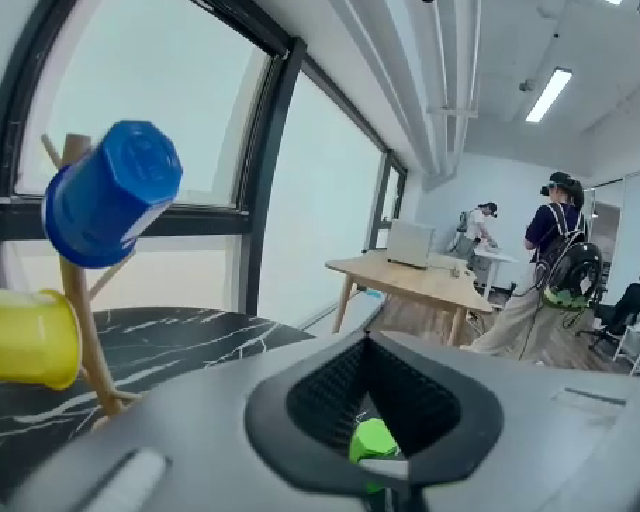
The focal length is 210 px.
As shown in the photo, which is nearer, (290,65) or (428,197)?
(290,65)

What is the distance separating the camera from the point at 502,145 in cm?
264.2

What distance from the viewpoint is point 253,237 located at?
0.94m

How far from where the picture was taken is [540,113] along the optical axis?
1426 millimetres

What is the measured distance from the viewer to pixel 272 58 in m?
0.72

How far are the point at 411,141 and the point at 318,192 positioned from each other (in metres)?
1.22

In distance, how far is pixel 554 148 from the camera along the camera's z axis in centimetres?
205.5

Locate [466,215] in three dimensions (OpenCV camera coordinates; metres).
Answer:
(2.593, -0.678, 3.148)

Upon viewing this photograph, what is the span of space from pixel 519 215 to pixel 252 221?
4.25 meters

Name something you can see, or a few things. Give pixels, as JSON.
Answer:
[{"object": "blue cup", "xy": [116, 190]}]

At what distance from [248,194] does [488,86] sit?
12.165 ft

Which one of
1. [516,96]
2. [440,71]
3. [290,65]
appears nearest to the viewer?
[290,65]

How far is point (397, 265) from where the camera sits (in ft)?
4.15

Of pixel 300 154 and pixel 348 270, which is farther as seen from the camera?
pixel 300 154

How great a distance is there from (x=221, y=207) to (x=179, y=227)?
20.6 centimetres

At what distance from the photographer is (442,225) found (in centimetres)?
350.6

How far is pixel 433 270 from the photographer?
1.21 m

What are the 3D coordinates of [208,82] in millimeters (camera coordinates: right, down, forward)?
(-458, -628, 627)
